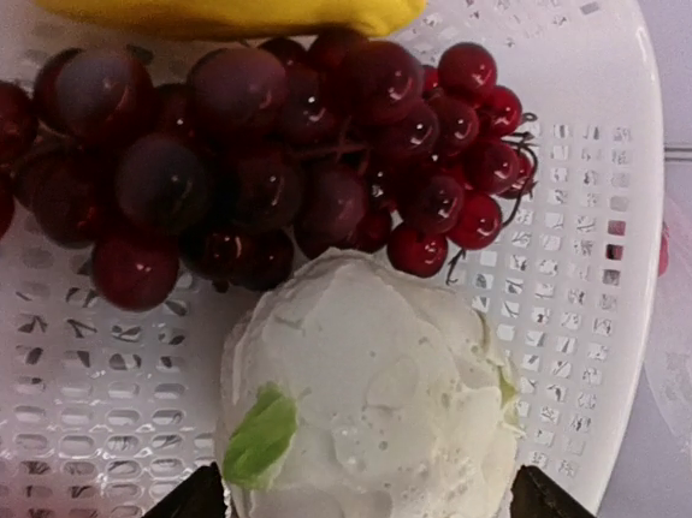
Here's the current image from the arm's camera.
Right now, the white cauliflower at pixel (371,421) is 0.02 m from the gripper tips.
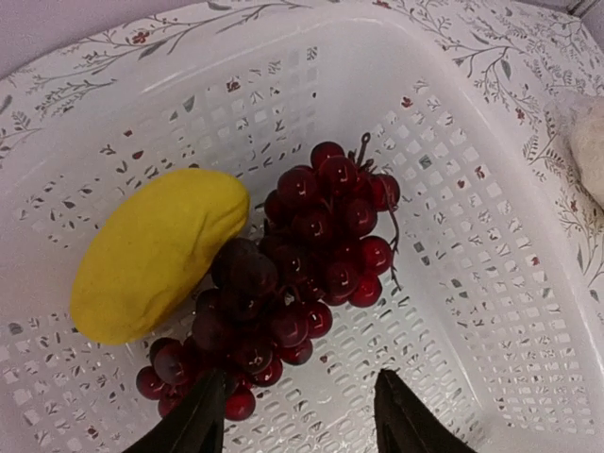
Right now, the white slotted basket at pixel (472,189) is 0.12 m from the gripper tips.
